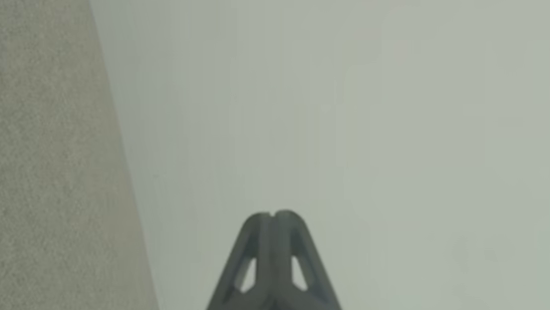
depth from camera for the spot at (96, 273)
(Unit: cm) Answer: 31.4 cm
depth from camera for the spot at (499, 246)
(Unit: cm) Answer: 67.0 cm
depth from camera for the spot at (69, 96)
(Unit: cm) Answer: 28.7 cm
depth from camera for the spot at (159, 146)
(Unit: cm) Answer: 65.3 cm
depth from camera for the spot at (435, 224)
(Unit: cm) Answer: 66.4 cm
